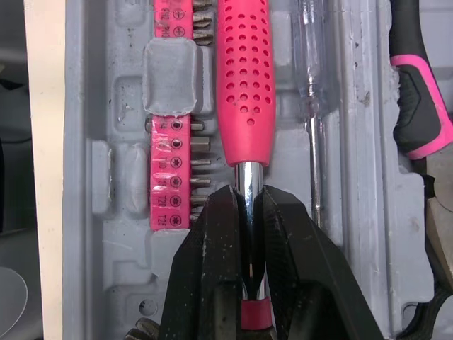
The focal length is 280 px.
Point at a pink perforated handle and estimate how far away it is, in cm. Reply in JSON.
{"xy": [245, 83], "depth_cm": 10.0}
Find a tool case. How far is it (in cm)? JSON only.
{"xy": [117, 256], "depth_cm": 11.9}
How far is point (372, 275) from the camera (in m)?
0.109
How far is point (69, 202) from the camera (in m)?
0.112
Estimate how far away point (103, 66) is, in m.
0.125
